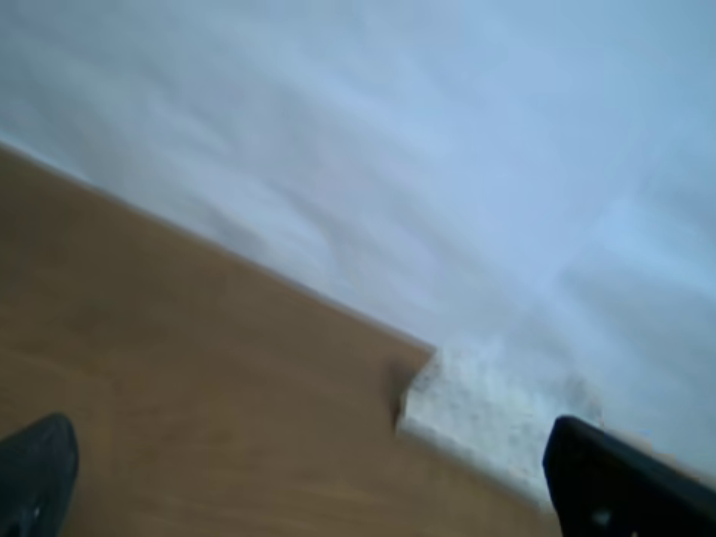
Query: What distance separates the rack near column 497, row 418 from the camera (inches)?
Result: I'd estimate 18.5 in.
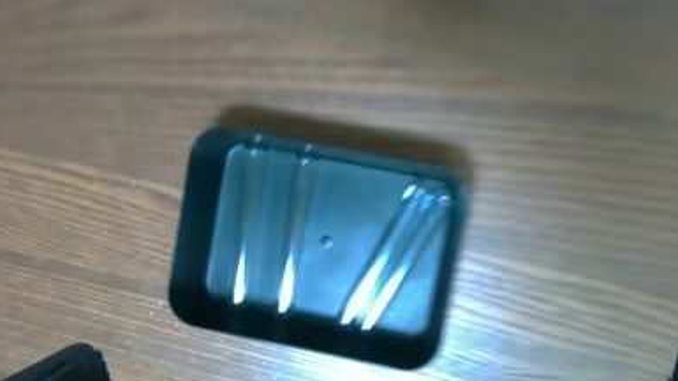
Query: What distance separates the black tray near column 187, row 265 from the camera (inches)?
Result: I'd estimate 15.7 in.
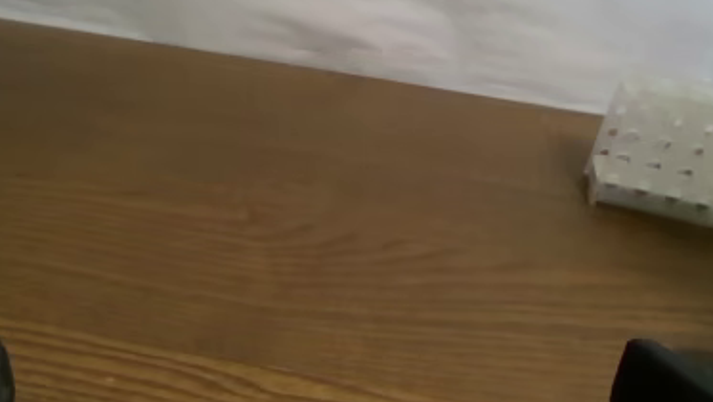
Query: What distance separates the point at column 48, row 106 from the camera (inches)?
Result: I'd estimate 19.2 in.
